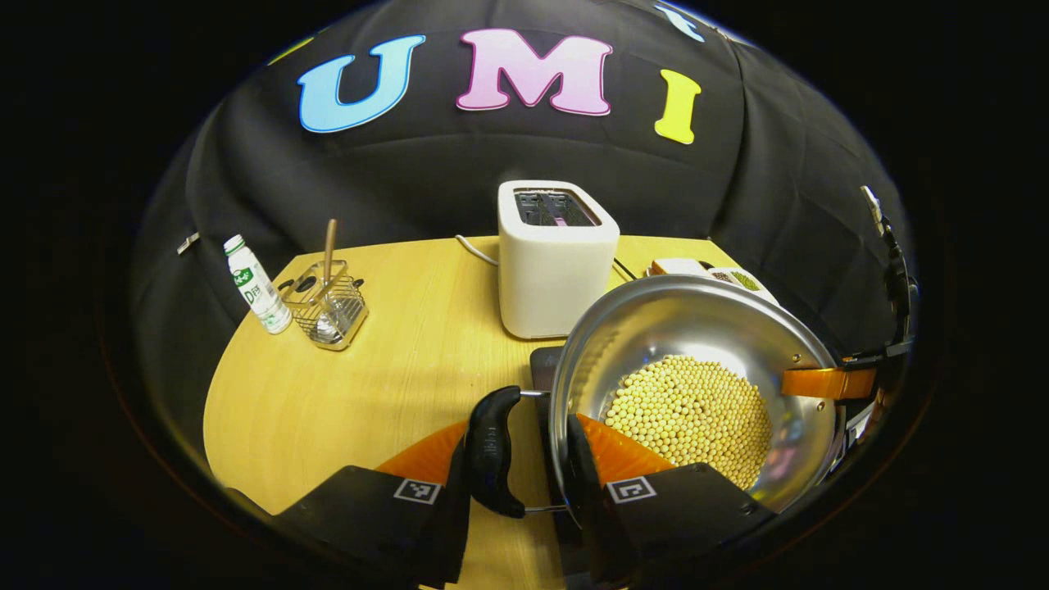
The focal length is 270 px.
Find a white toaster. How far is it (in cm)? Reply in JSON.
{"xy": [559, 232], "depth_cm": 23.8}
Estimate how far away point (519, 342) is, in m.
0.338
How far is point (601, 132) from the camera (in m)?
0.508
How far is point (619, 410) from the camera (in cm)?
18.3
